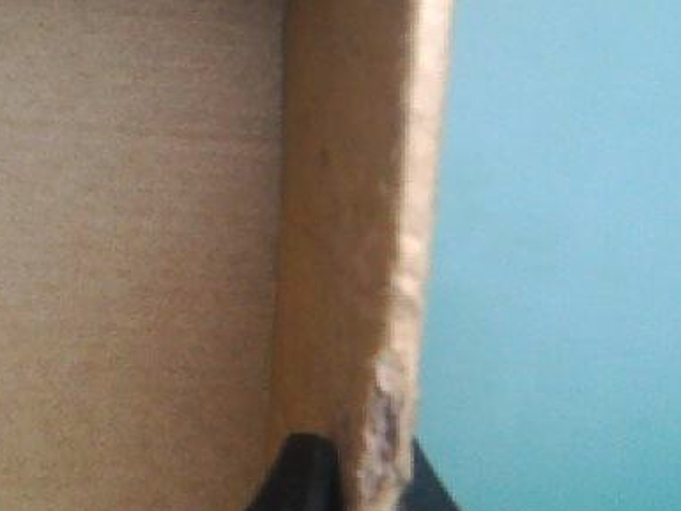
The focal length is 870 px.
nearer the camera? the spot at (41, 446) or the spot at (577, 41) The spot at (41, 446)
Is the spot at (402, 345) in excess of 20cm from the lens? Nope
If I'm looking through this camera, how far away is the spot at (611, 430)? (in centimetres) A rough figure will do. 23cm
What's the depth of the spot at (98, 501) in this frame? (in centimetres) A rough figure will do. 19cm
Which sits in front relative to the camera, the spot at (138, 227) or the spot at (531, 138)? The spot at (138, 227)
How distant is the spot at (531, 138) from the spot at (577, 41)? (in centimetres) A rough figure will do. 3cm
